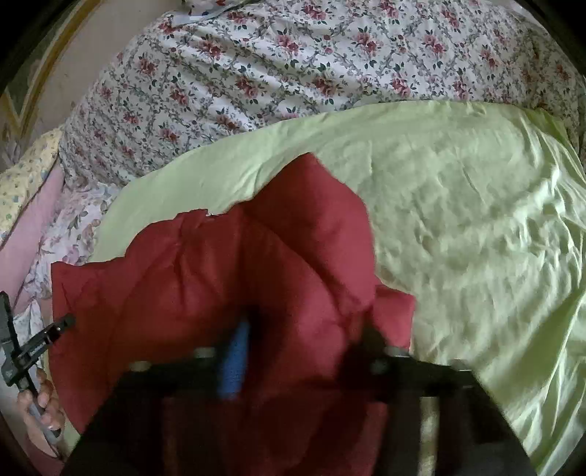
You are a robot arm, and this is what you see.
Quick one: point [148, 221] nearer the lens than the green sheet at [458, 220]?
No.
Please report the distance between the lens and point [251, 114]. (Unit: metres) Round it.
0.39 metres.
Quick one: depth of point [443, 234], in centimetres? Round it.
20 centimetres.
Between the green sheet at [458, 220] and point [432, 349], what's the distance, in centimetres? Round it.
14 centimetres.
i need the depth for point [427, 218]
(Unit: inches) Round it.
8 inches.
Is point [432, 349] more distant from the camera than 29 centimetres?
No.
